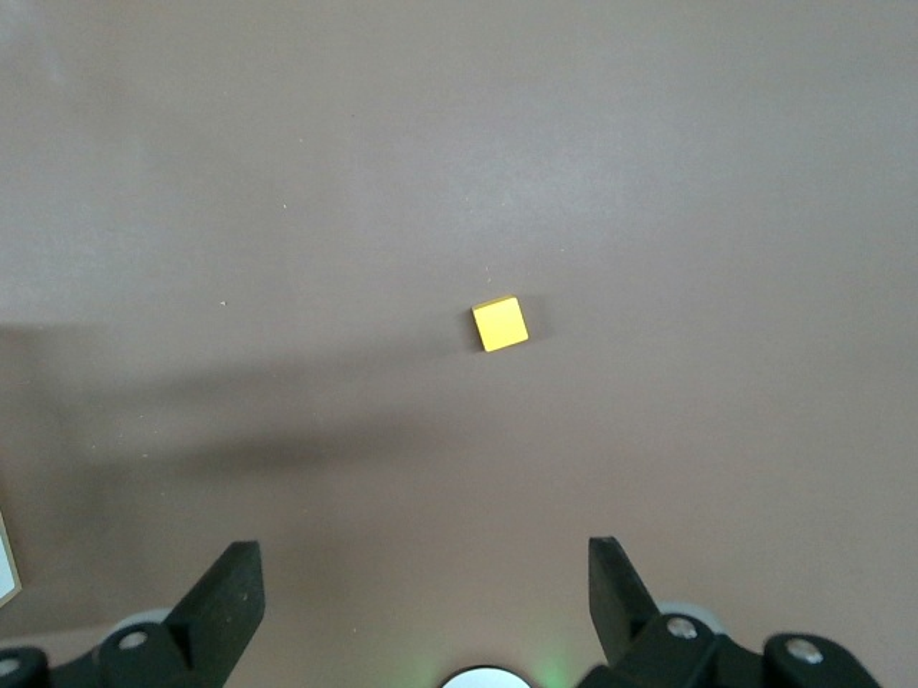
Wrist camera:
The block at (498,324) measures 5.1 cm across.
